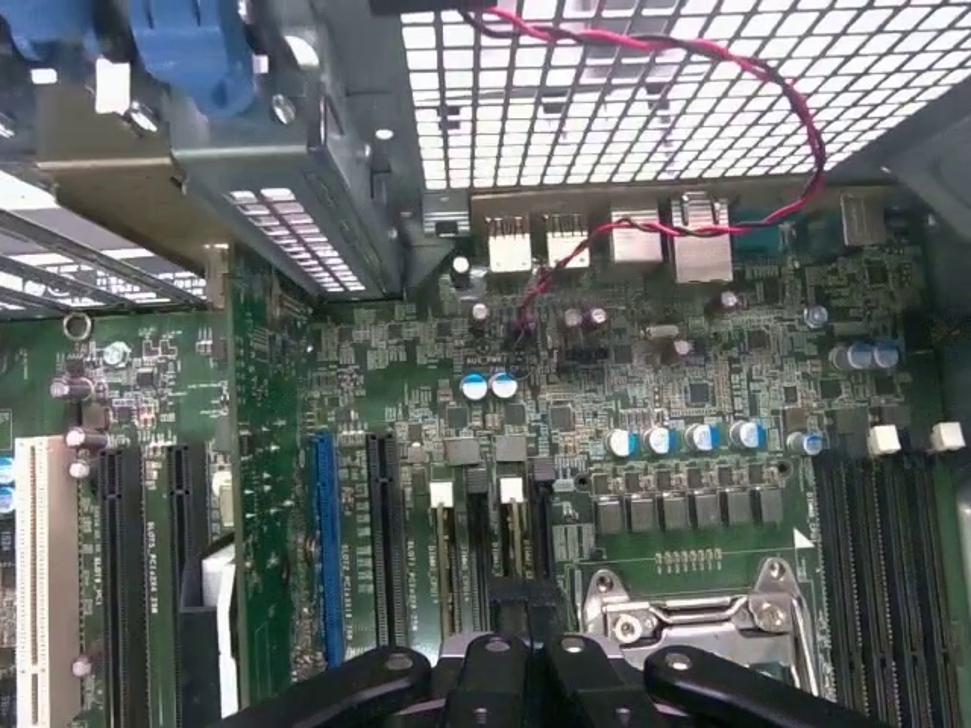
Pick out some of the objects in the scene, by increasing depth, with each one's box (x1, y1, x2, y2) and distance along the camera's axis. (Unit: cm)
blue plastic latch: [130, 0, 256, 117]; 7.3 cm
white expansion slot: [14, 437, 82, 728]; 17.4 cm
cylindrical capacitor: [68, 460, 91, 479]; 17.7 cm
cylindrical capacitor: [65, 426, 109, 449]; 17.8 cm
cylindrical capacitor: [49, 378, 94, 402]; 18.0 cm
black expansion slot: [96, 447, 149, 728]; 18.1 cm
blue expansion slot: [313, 432, 346, 667]; 18.3 cm
cylindrical capacitor: [449, 255, 470, 290]; 18.6 cm
cylindrical capacitor: [489, 372, 517, 400]; 18.6 cm
cylindrical capacitor: [460, 373, 489, 402]; 18.6 cm
cylindrical capacitor: [605, 429, 637, 458]; 18.7 cm
black expansion slot: [366, 432, 408, 646]; 18.7 cm
cylindrical capacitor: [730, 420, 765, 449]; 18.8 cm
cylindrical capacitor: [684, 423, 718, 452]; 18.8 cm
cylindrical capacitor: [642, 426, 674, 457]; 18.8 cm
cylindrical capacitor: [786, 431, 824, 457]; 19.0 cm
cylindrical capacitor: [830, 341, 874, 370]; 19.1 cm
cylindrical capacitor: [872, 341, 900, 372]; 19.1 cm
cylindrical capacitor: [803, 305, 828, 331]; 19.9 cm

